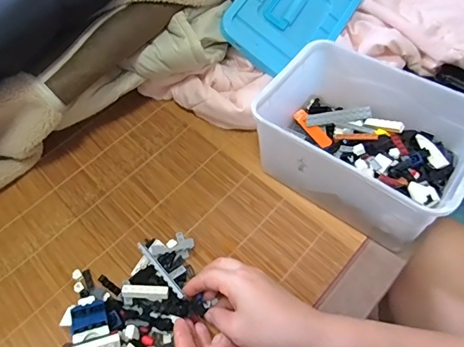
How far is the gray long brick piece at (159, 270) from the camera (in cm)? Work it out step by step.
Endpoints: (137, 243), (183, 298)
True size ≈ 7.7 cm
Size in pixels = √((183 − 137)² + (298 − 243)²) = 72 px
Focal length ≈ 400 px
Depth = focal length × true size ÷ size in pixels = 400 × 7.7 ÷ 72 = 42.8 cm
